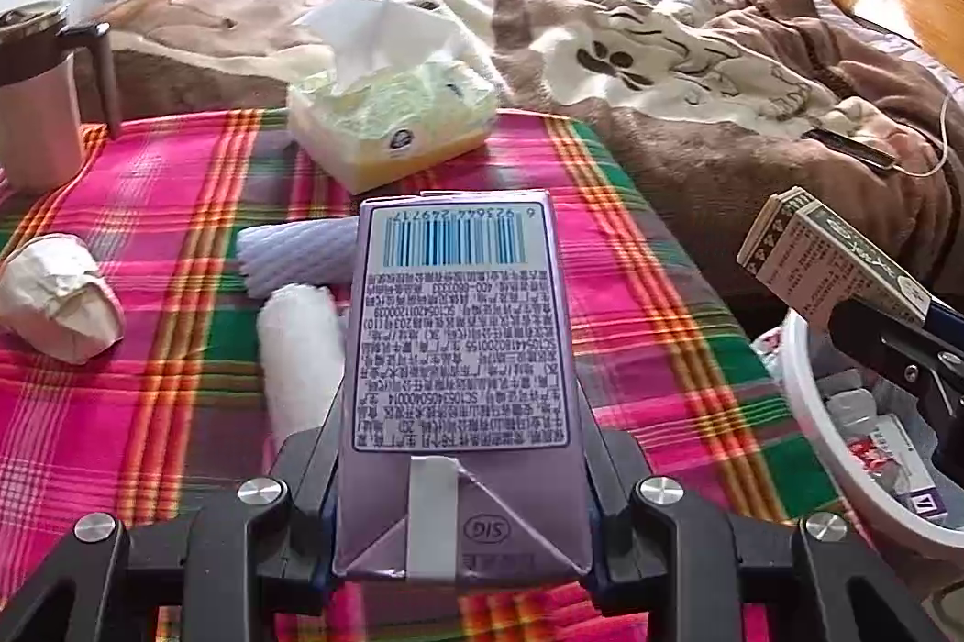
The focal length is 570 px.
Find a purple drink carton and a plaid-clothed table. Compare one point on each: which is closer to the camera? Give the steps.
Purple drink carton: pixel (452, 329), depth ≈ 9.4 cm
Plaid-clothed table: pixel (12, 494), depth ≈ 17.2 cm
Depths: 9.4 < 17.2
Closer to the camera: purple drink carton
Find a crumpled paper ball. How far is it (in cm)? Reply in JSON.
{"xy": [58, 297], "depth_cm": 21.8}
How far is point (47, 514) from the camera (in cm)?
17.1
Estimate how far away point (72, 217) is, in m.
0.322
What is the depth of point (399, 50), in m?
0.393
